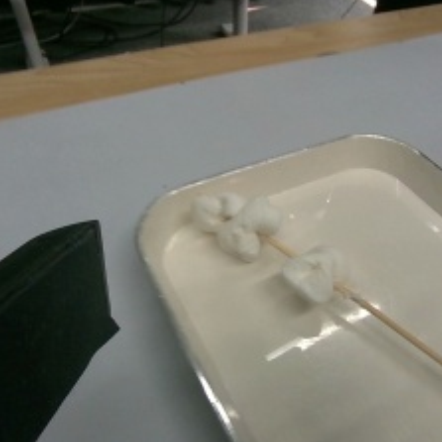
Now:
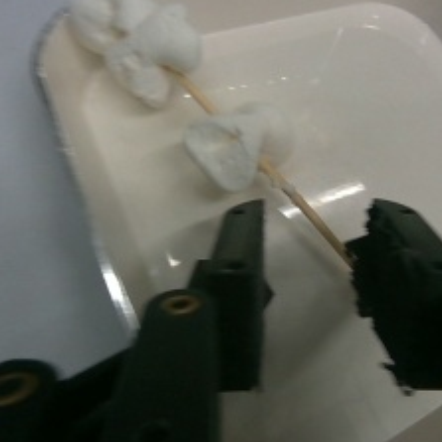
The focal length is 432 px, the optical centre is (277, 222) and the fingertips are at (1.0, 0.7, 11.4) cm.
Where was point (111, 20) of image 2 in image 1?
[221, 211]
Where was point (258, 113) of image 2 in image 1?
[326, 251]
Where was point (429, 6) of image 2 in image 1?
[396, 167]
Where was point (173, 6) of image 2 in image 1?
[259, 198]
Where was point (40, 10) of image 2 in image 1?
[136, 203]
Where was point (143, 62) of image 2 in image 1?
[246, 231]
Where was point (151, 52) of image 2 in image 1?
[253, 225]
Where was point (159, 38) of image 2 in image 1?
[257, 217]
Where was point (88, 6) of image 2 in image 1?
[206, 204]
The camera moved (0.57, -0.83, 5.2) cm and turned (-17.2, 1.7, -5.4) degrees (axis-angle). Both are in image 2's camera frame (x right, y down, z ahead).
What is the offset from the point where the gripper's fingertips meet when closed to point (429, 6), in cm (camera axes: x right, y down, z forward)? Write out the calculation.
Same point in image 1: (396, 167)
Lens distortion: small
With the camera's turn undone = (396, 167) rotated by (17.2, -1.7, 5.4) degrees = (403, 39)
Parallax in y = 39 - 6 = 33 px
Pixels from centre = 39 - 222 = -183 px
Depth = (focal length × move down - pixels from centre × move ahead) / parallax = (432 × (-0.83) - (-183) × 5.2) / 33 = (-358.56 - (-951.6)) / 33 = 593.04 / 33 = 18.0 cm
Right of the camera = (x - centre x) × depth / focal length = (429 - 277) × 18.0 / 432 = 6.3 cm
Down from the camera = (y - centre y) × depth / focal length = (6 - 222) × 18.0 / 432 = -9.0 cm
Offset = (right, down, depth) - fingertips = (6.3, -9.0, 18.0) - (1.0, 0.7, 11.4) = (5.3, -9.7, 6.6) cm
Would the fingertips close on that exact spot? no
